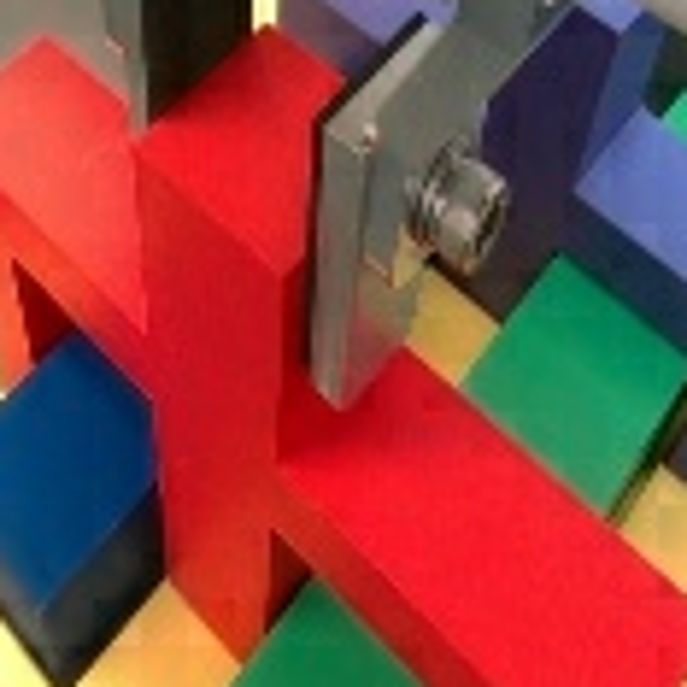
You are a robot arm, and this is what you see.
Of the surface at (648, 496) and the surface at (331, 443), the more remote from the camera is the surface at (648, 496).
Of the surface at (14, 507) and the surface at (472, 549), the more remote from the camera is the surface at (14, 507).
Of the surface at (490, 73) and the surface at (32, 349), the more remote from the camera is the surface at (32, 349).
